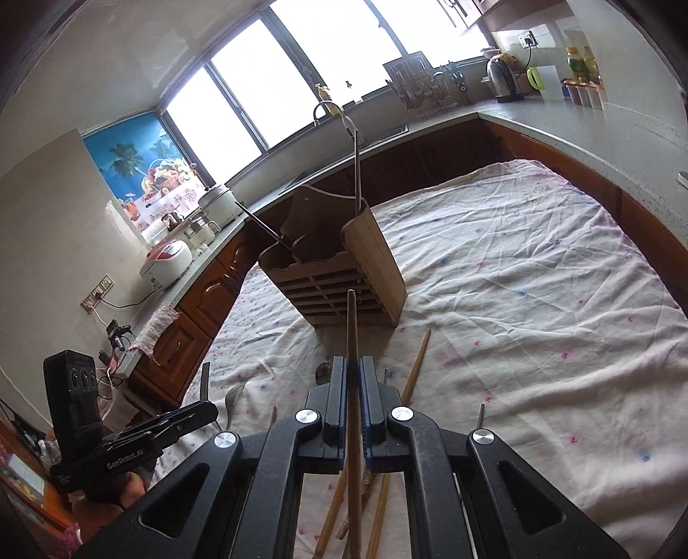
Operator: If I drew a straight line from the spot at pixel (454, 211) to the spot at pixel (264, 412), how long would it be, in cm? Return JSON.
Robot: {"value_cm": 45.5}
Operator: I'm trying to tell which is farther from the camera, the spot at pixel (430, 383) or the spot at pixel (454, 211). Return JSON.
Robot: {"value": "spot at pixel (454, 211)"}
Operator: The spot at pixel (264, 412) — depth, in cm? Return JSON.
Robot: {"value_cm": 31.6}
